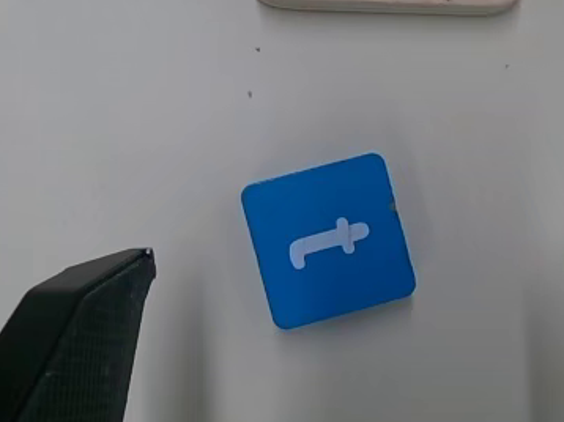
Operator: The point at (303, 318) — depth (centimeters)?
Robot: approximately 13.2 centimeters
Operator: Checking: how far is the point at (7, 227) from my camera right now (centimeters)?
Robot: approximately 14.7 centimeters
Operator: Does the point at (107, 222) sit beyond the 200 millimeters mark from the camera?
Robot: no
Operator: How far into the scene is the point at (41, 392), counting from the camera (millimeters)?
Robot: approximately 64 millimeters
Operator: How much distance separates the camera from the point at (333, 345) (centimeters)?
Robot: approximately 14.8 centimeters
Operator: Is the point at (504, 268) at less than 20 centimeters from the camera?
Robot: yes
